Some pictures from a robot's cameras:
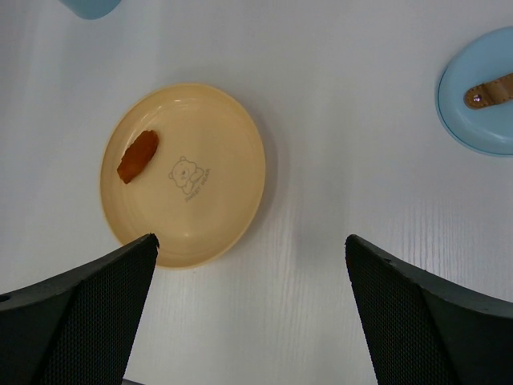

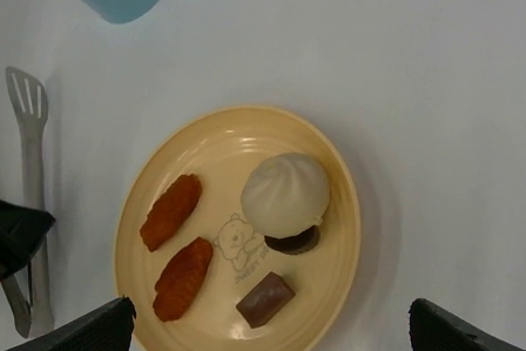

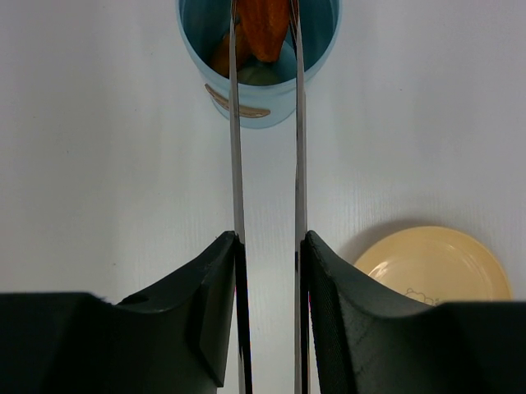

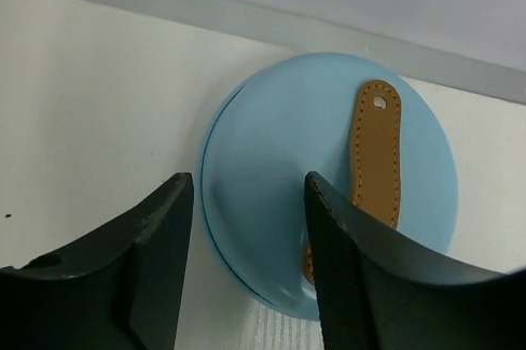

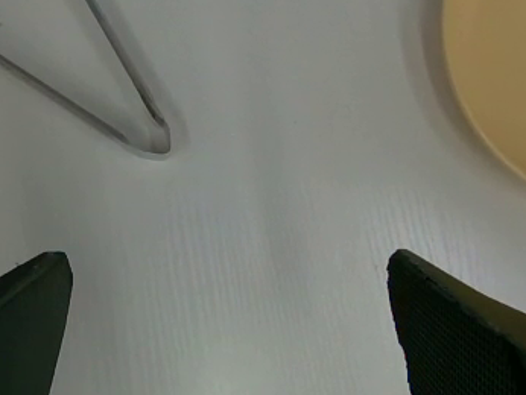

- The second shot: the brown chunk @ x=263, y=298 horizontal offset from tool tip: left 6 millimeters
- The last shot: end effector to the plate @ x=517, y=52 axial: 205 millimeters
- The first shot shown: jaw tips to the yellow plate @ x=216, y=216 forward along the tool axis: 117 millimeters
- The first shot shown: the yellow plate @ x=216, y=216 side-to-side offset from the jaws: left 38 millimeters
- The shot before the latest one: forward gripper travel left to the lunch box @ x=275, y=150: 17 millimeters
